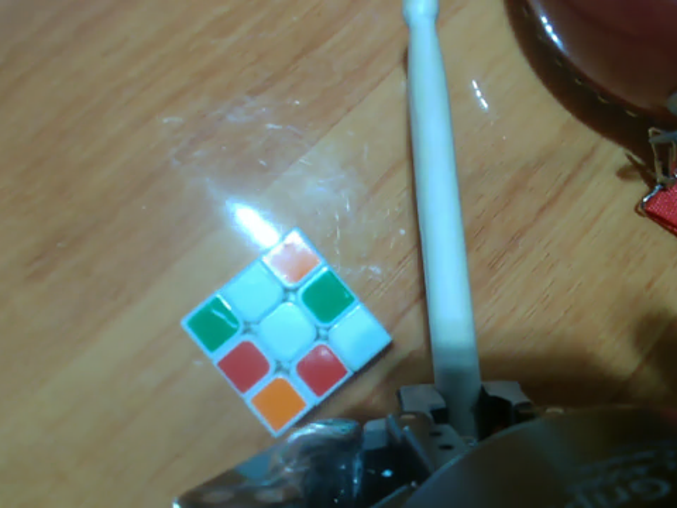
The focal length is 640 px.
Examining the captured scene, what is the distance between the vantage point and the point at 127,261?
11.25 inches

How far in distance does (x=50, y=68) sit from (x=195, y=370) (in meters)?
0.150

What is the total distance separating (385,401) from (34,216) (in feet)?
0.577

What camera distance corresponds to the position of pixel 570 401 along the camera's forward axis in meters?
0.283

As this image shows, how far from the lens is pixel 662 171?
0.891 ft

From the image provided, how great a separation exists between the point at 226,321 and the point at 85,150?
0.118 meters

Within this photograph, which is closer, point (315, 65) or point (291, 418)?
point (291, 418)

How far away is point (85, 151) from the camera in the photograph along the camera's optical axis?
0.947 ft

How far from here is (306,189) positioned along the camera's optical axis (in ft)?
0.945

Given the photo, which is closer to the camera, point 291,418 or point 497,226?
point 291,418

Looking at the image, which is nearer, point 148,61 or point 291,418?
point 291,418

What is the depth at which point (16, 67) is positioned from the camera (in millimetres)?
291

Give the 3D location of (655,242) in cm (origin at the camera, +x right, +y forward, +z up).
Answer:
(14.3, 28.7, 0.5)

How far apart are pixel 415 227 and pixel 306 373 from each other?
9.3 centimetres

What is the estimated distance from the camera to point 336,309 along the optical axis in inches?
9.02

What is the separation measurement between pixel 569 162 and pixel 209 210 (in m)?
0.164

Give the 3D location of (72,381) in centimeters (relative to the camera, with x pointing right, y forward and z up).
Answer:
(-11.6, 28.2, -5.6)

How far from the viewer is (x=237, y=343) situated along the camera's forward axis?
229 millimetres

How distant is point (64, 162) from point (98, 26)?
0.064 m

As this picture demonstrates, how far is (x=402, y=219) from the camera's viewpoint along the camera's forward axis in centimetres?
28.7

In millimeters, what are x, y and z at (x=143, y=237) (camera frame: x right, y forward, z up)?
(-87, 286, 7)
